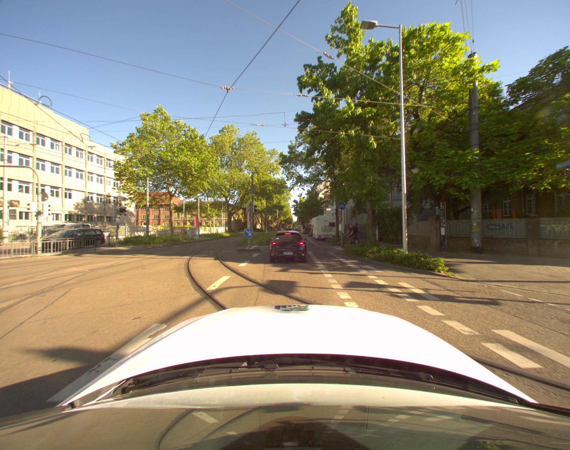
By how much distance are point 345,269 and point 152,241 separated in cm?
1955

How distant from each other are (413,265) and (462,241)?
624cm

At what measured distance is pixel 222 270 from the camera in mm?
7890

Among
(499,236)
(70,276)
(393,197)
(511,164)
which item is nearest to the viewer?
(70,276)

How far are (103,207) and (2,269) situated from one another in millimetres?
55720

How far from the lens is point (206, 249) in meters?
16.2

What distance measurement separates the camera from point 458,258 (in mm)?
9857

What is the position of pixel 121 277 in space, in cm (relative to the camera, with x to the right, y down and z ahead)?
(-546, 172, 693)

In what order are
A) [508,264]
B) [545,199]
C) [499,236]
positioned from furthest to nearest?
[545,199], [499,236], [508,264]

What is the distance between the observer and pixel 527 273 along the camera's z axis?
22.6ft

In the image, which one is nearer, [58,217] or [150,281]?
[150,281]

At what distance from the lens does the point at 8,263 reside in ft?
33.5

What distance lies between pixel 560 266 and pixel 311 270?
353 inches

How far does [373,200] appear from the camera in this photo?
37.5 ft

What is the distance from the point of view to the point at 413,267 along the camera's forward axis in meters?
7.94

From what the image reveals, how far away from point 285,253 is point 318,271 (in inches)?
73.2

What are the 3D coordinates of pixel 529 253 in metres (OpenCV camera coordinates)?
(11.14, 1.35, 9.89)

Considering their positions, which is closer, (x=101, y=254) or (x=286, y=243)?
(x=286, y=243)

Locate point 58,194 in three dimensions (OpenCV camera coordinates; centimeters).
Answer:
(-4651, -592, 4305)

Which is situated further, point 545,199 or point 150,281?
point 545,199

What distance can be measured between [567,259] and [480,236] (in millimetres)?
2796

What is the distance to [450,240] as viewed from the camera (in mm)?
12180

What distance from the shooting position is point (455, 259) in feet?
31.9
